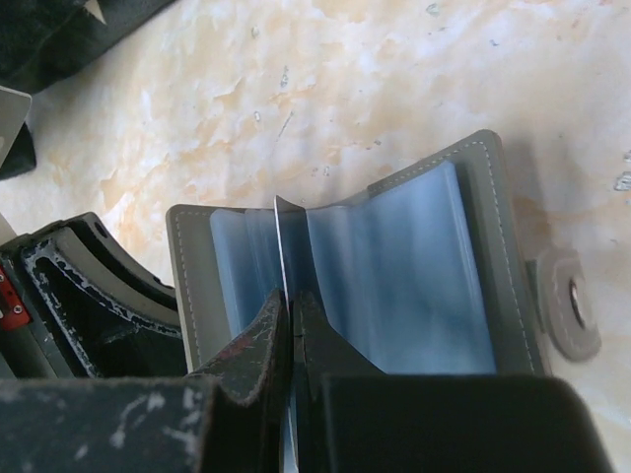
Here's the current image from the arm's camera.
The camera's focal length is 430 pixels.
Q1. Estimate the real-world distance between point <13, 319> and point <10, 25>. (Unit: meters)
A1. 0.242

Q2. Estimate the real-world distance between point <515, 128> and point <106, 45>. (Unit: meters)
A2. 0.317

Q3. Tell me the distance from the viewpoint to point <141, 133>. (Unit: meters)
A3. 0.304

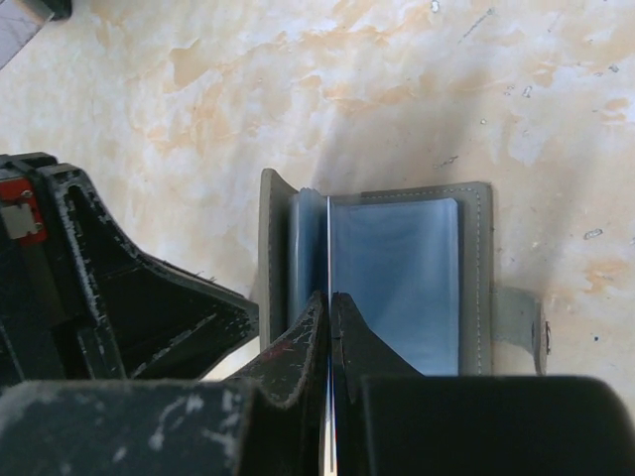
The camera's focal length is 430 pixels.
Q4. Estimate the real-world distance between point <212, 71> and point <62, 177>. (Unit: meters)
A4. 0.156

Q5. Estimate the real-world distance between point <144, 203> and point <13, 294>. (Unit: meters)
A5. 0.181

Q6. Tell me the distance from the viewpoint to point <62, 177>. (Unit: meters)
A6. 0.132

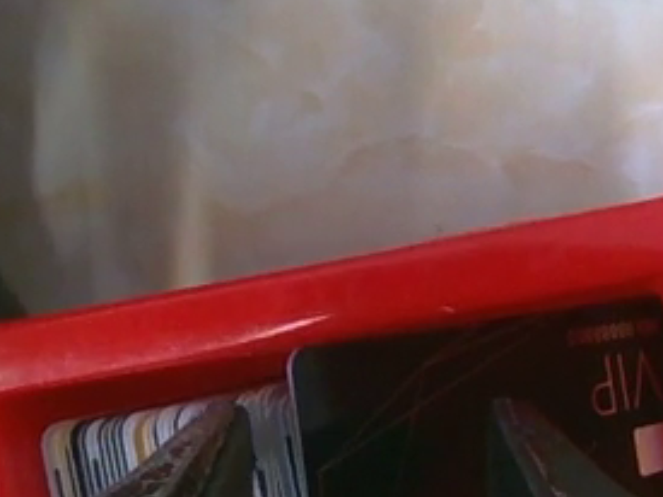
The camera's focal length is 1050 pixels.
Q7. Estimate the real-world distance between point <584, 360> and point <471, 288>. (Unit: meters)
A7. 0.023

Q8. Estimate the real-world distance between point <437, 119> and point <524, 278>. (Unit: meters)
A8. 0.084

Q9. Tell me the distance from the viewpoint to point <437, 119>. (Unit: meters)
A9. 0.217

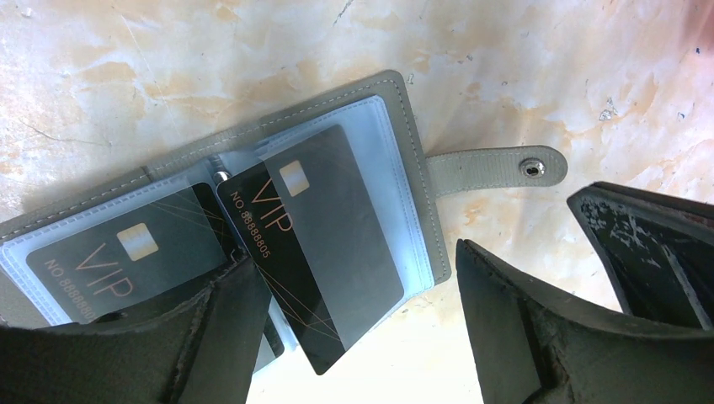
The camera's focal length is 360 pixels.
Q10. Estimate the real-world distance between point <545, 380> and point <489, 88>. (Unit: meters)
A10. 0.125

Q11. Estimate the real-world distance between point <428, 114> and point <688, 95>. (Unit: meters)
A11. 0.162

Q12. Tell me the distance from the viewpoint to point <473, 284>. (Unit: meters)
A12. 0.125

